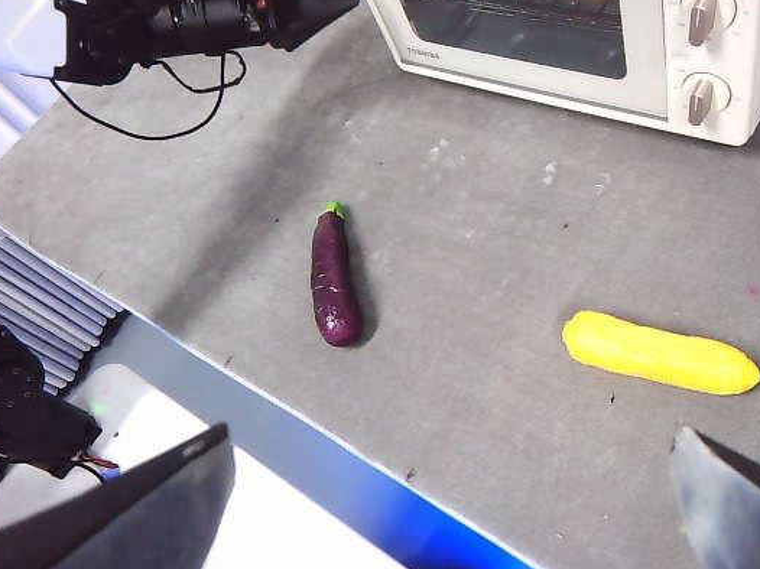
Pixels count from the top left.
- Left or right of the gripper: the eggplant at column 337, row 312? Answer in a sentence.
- The lateral correction needed for the eggplant at column 337, row 312 is to the left.
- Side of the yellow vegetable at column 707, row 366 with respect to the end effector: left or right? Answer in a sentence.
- The side of the gripper that the yellow vegetable at column 707, row 366 is on is the right.
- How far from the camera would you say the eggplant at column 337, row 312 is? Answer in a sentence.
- Looking through the camera, the eggplant at column 337, row 312 is about 54.2 cm away.
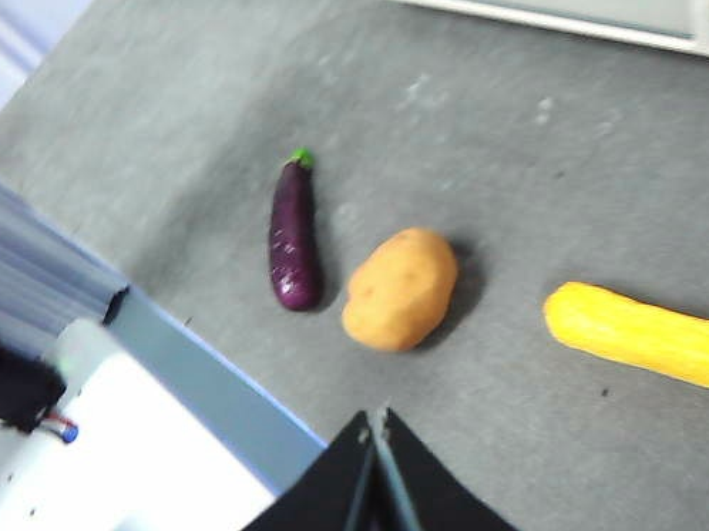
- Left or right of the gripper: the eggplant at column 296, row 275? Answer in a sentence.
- The lateral correction needed for the eggplant at column 296, row 275 is to the left.
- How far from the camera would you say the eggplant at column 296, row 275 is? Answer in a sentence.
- Looking through the camera, the eggplant at column 296, row 275 is about 48.0 cm away.
